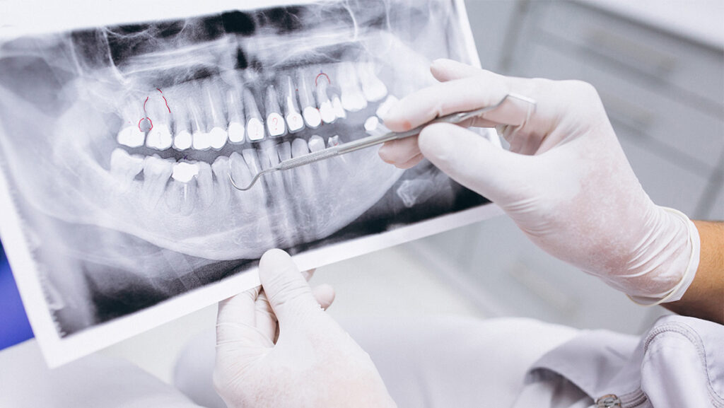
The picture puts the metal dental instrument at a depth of 34 cm.
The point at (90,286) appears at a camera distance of 31 cm.
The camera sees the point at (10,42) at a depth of 30 cm.
